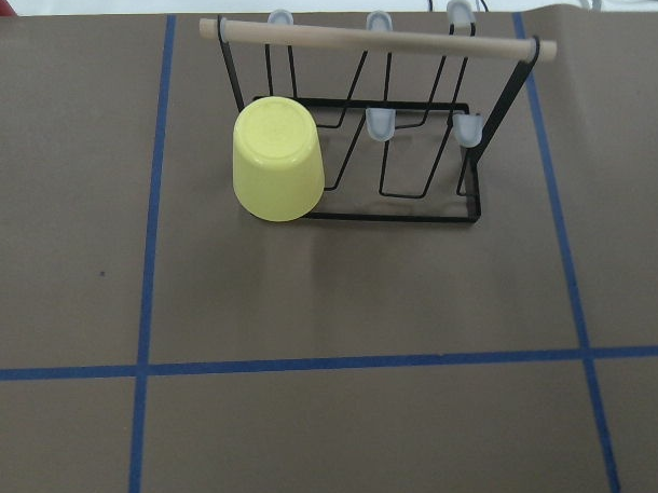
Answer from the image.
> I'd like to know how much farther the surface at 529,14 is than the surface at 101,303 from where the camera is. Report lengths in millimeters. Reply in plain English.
Subtracting the depth of the surface at 101,303 from that of the surface at 529,14 gives 118 mm.
